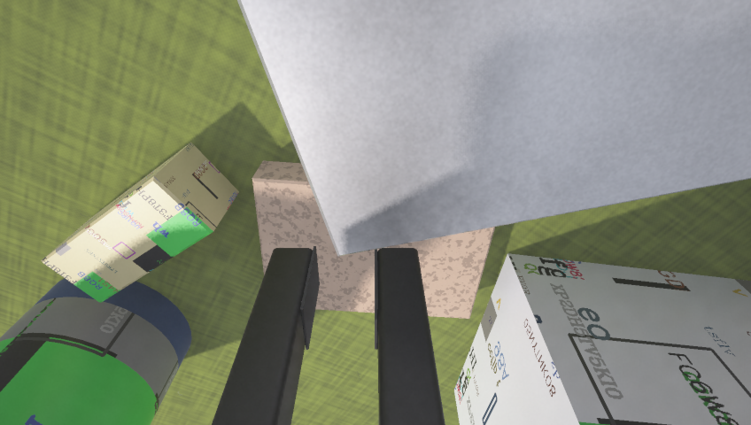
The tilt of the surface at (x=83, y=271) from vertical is 90°.
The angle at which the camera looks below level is 57°.
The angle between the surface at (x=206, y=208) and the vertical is 0°.
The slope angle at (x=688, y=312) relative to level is 90°.
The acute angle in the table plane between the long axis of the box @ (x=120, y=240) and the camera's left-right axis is 34°.
